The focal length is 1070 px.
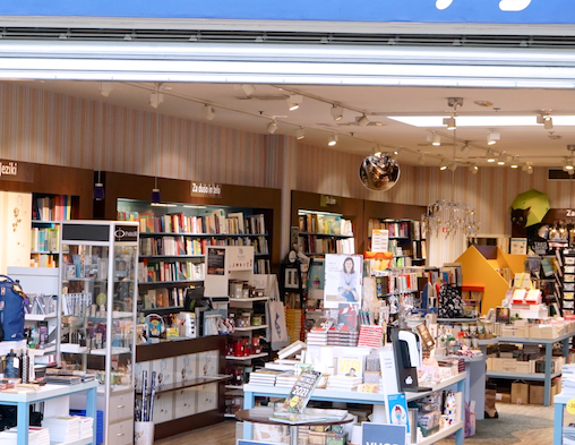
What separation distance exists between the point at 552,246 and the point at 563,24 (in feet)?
58.1

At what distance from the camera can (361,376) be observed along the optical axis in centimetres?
744

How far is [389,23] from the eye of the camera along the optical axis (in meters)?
2.88

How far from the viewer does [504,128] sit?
13.1 meters

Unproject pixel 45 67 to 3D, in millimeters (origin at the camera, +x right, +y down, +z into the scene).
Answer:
(-684, -440, 2993)

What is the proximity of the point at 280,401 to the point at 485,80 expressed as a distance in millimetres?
4945

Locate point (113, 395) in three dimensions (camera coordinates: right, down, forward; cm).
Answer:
(-147, 146, 894)

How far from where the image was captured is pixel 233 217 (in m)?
12.8

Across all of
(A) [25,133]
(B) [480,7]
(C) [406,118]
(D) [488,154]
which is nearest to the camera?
(B) [480,7]

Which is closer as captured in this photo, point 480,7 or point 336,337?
point 480,7

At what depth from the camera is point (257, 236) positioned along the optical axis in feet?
43.9

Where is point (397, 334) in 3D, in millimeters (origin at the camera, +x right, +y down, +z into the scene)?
(801, 816, 7828)

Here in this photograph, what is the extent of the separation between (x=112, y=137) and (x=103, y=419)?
3.49 m

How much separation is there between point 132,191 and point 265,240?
3.16 metres

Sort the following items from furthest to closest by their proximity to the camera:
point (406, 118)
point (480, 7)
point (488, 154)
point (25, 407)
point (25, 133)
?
point (488, 154)
point (406, 118)
point (25, 133)
point (25, 407)
point (480, 7)

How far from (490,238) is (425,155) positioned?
3343mm

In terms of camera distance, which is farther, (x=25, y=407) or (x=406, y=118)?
(x=406, y=118)

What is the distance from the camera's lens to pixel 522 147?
1592 cm

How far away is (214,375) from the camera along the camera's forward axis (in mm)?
11149

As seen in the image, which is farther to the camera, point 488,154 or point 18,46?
point 488,154

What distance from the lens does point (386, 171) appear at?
37.1ft

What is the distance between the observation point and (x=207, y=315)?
441 inches

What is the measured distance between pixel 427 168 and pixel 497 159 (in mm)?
2926
